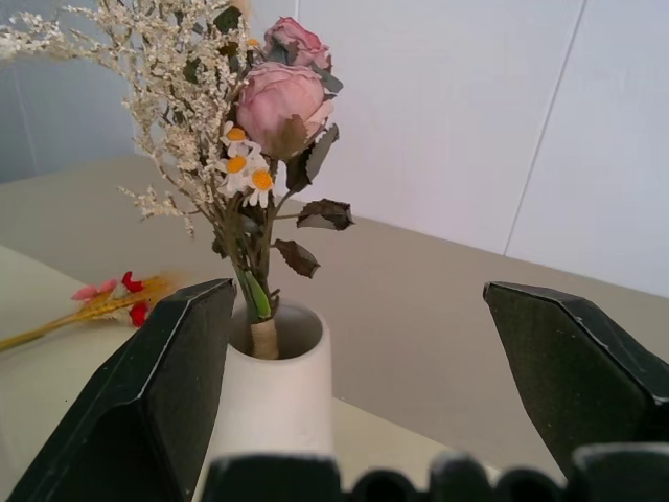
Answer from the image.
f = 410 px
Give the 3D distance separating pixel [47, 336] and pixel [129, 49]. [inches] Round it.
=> About 13 in
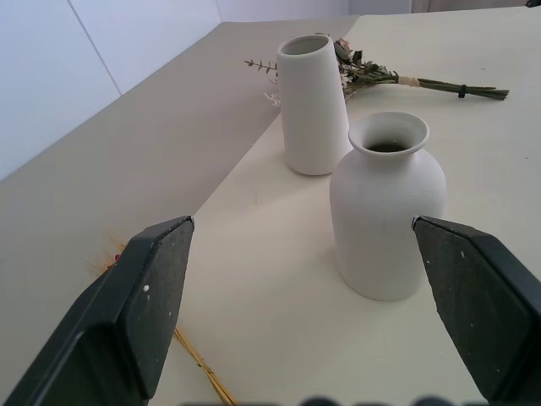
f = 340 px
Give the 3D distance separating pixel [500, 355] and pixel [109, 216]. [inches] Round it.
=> About 17 in
